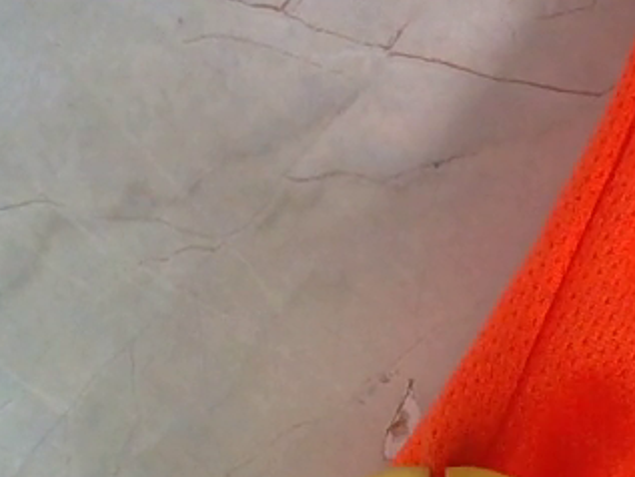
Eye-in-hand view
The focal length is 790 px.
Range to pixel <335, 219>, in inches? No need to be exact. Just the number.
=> 4
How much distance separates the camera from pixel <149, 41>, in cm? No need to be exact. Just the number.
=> 10
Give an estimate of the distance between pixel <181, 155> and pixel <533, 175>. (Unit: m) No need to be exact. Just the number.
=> 0.05
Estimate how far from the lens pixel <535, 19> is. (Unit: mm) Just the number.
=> 104
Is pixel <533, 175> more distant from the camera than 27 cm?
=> Nope
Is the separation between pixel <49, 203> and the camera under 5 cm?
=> Nope
